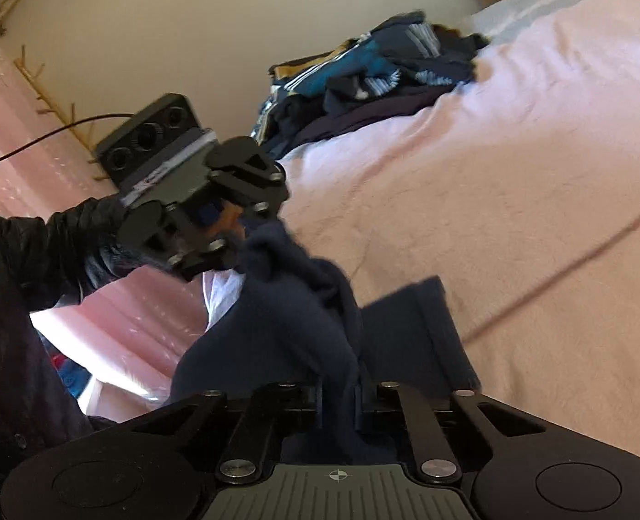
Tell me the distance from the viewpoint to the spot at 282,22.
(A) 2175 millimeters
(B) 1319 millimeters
B
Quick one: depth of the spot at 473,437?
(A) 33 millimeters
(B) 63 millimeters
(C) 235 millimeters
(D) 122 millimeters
B
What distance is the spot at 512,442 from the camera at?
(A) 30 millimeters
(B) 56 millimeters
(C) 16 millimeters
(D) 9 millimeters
B
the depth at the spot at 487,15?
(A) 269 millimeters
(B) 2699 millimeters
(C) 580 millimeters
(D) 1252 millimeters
C
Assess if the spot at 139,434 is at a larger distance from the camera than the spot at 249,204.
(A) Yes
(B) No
B
